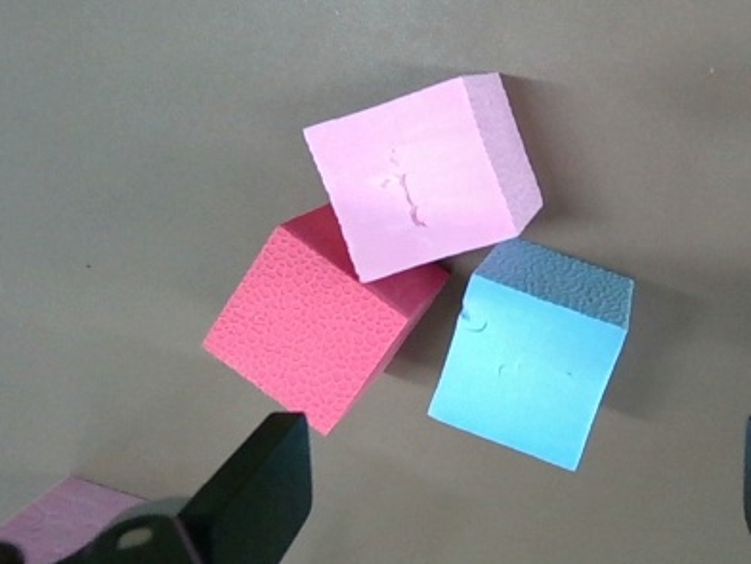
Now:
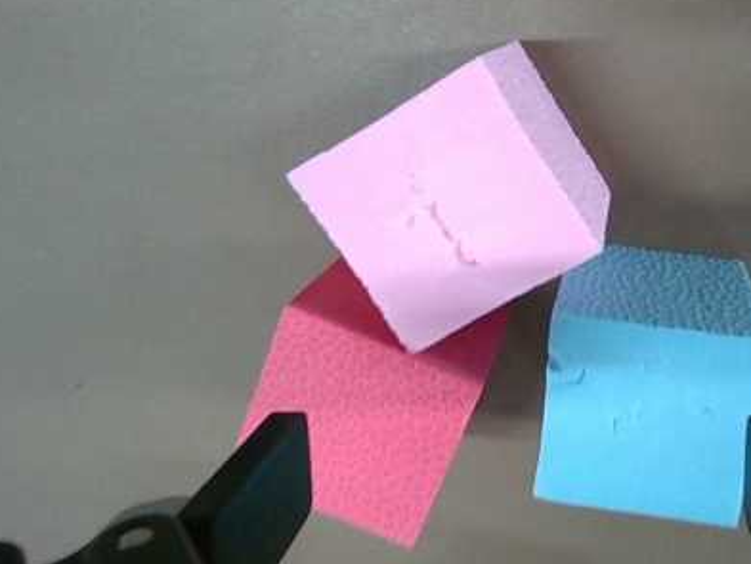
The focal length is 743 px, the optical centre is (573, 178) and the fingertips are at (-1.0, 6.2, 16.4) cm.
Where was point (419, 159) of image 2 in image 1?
[401, 140]
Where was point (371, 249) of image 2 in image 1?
[351, 198]
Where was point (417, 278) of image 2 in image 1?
[380, 226]
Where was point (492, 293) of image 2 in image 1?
[431, 249]
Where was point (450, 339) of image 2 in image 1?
[392, 278]
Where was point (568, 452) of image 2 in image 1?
[461, 384]
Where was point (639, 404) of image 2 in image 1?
[521, 358]
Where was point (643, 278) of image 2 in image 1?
[550, 270]
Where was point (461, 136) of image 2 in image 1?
[435, 130]
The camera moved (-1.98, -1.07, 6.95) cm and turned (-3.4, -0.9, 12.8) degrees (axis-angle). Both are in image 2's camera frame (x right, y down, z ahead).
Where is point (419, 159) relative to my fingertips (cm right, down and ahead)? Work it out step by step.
Match in image 1: (401, 140)
Lens distortion: small
Corrected for the turn = (401, 140) rotated by (3.4, 0.9, -12.8) degrees = (404, 134)
Parallax in y = 134 - 159 = -25 px
Pixels from centre = 134 - 178 = -44 px
Depth = (focal length · move down - pixels from centre · move ahead) / parallax = (743 · (-1.07) - (-44) · 6.95) / (-25) = (-795.01 - (-305.8)) / (-25) = -489.21 / (-25) = 19.6 cm
Right of the camera = (x - centre x) · depth / focal length = (419 - 573) · 19.6 / 743 = -4.1 cm
Down from the camera = (y - centre y) · depth / focal length = (159 - 178) · 19.6 / 743 = -0.5 cm
Offset = (right, down, depth) - fingertips = (-4.1, -0.5, 19.6) - (-1.0, 6.2, 16.4) = (-3.1, -6.7, 3.2) cm
Between the fingers? no
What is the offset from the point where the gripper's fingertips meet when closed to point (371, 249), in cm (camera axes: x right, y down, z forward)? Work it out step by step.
Match in image 1: (351, 198)
Lens distortion: small
Corrected for the turn = (351, 198) rotated by (3.4, 0.9, -12.8) degrees = (369, 201)
Parallax in y = 201 - 249 = -48 px
Pixels from centre = 201 - 178 = 23 px
Depth = (focal length · move down - pixels from centre · move ahead) / parallax = (743 · (-1.07) - 23 · 6.95) / (-48) = (-795.01 - 159.85) / (-48) = -954.86 / (-48) = 19.9 cm
Right of the camera = (x - centre x) · depth / focal length = (371 - 573) · 19.9 / 743 = -5.4 cm
Down from the camera = (y - centre y) · depth / focal length = (249 - 178) · 19.9 / 743 = 1.9 cm
Offset = (right, down, depth) - fingertips = (-5.4, 1.9, 19.9) - (-1.0, 6.2, 16.4) = (-4.4, -4.3, 3.5) cm
Between the fingers? no
